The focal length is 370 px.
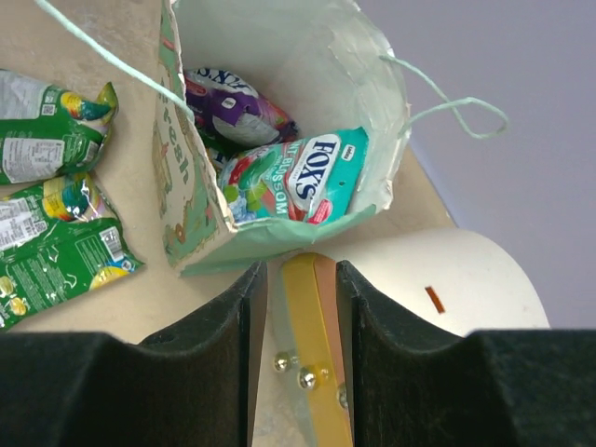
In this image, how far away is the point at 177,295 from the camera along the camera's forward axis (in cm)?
43.7

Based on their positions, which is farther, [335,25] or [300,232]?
[335,25]

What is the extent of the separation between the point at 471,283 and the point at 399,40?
16.00 inches

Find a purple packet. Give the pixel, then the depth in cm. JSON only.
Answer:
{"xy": [228, 102], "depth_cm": 34.0}

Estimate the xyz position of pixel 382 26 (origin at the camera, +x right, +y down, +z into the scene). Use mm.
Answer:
(119, -308, 553)

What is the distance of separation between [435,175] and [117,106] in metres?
0.481

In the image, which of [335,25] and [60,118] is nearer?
[335,25]

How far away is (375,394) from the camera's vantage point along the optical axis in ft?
0.215

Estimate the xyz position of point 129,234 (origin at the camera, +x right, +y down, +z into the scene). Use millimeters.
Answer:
(-205, 7, 429)

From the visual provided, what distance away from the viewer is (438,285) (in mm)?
291

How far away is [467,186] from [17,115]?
0.599 meters

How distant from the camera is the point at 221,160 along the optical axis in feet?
1.302

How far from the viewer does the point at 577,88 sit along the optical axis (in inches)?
15.85

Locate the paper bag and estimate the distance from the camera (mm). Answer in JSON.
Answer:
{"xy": [186, 177], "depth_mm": 279}

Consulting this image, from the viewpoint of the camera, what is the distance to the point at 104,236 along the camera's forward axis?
39.7 centimetres

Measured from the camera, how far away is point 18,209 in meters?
0.379

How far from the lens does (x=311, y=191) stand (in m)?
0.294

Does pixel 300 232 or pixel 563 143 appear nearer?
pixel 300 232

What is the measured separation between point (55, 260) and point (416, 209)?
1.620 feet
